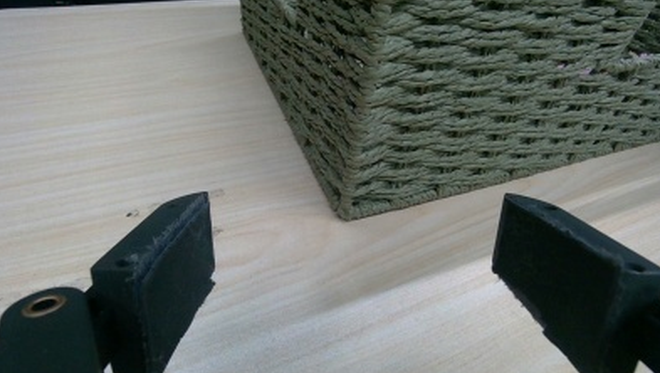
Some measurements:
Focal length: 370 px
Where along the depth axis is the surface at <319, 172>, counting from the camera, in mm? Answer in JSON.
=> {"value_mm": 221}
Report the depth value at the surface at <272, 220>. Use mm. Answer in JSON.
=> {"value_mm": 204}
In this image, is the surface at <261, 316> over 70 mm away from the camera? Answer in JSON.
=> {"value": true}
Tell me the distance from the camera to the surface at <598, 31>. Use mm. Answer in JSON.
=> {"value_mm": 181}
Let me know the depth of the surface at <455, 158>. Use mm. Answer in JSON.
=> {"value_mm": 204}
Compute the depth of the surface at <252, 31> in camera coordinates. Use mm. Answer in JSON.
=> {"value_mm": 317}
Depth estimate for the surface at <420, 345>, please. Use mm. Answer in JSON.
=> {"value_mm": 162}
